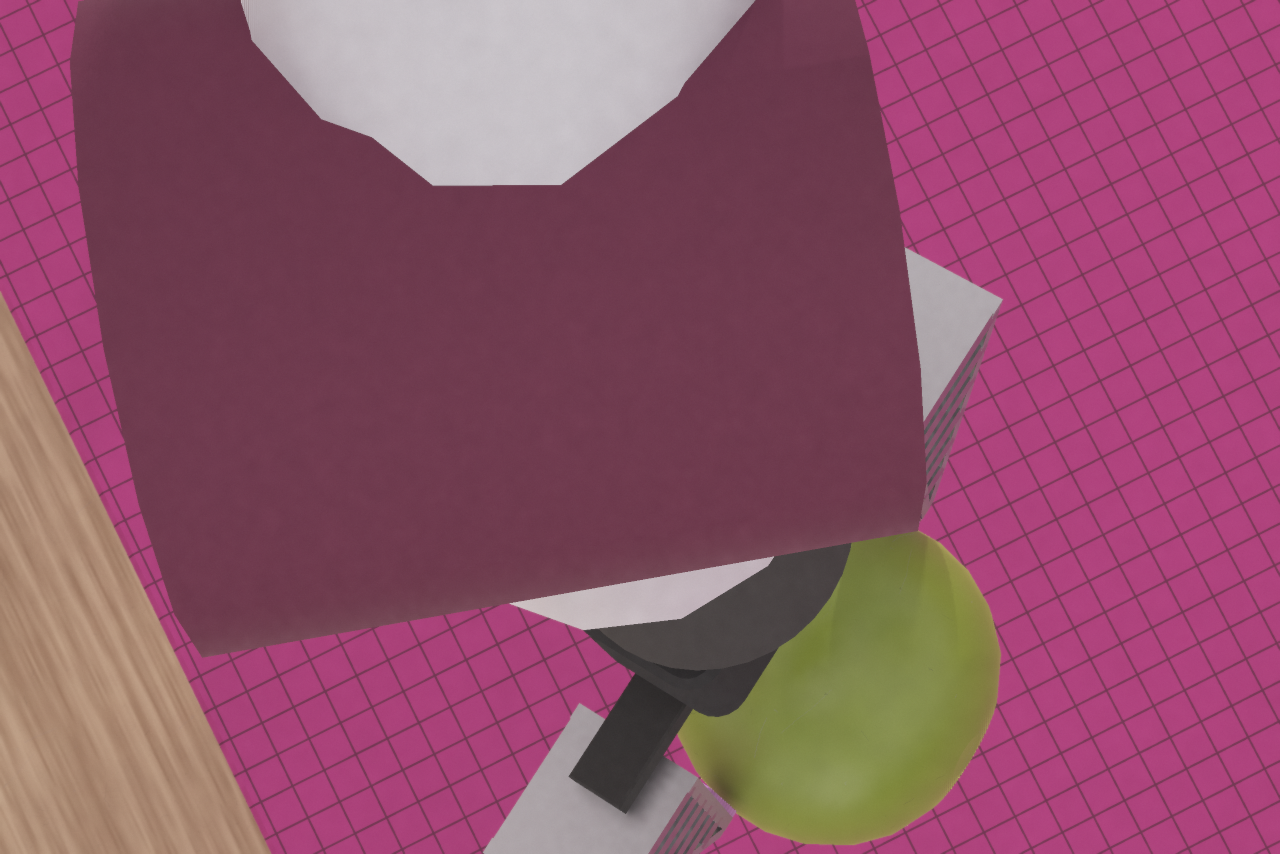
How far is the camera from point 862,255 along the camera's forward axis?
37.8 centimetres

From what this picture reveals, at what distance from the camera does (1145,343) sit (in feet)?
3.00

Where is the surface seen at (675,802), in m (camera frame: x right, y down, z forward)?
(0.007, 0.074, 0.571)

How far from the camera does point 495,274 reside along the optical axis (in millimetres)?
375

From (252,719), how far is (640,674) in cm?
35.4

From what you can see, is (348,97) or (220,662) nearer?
(348,97)

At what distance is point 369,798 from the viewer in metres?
0.90

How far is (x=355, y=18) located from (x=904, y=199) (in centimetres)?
56.2

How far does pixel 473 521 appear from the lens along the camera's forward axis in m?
0.39

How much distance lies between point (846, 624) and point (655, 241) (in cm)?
25.6

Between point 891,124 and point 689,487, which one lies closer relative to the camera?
point 689,487

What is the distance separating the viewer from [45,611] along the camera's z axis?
1.84m

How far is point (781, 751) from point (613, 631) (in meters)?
0.11

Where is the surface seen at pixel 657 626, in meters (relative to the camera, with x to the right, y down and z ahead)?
(0.003, 0.035, 0.509)

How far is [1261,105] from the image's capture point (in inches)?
36.36

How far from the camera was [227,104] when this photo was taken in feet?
1.25

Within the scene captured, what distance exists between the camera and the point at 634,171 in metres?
0.38

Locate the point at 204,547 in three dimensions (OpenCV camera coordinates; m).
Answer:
(-0.058, 0.016, 0.387)

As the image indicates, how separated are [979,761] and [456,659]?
165 mm

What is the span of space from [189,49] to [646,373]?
0.07m

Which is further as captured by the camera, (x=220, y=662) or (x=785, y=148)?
(x=220, y=662)
